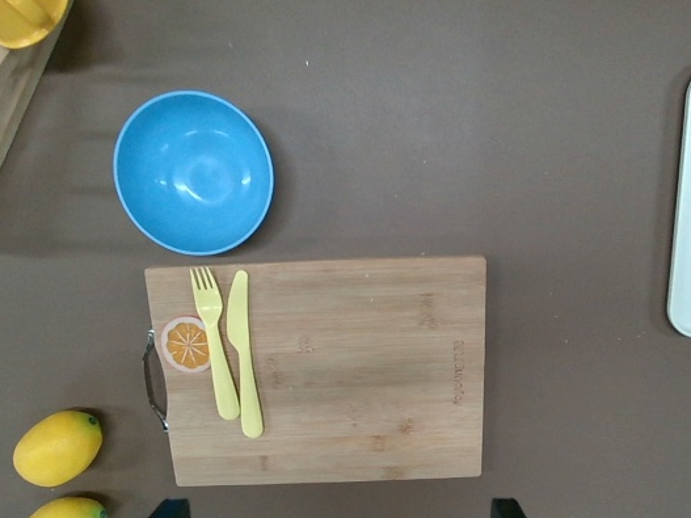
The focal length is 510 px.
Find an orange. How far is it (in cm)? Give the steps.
Pixel: (184, 348)
Endpoints: (181, 316), (186, 371)
Size in pixels = √((186 − 181)² + (371 − 316)²) = 55 px
True size ≈ 5.6 cm
Distance = focal length × true size ÷ size in pixels = 510 × 5.6 ÷ 55 = 51.9 cm
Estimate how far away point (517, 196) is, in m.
0.484
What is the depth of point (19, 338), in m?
0.509
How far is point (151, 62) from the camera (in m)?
0.449
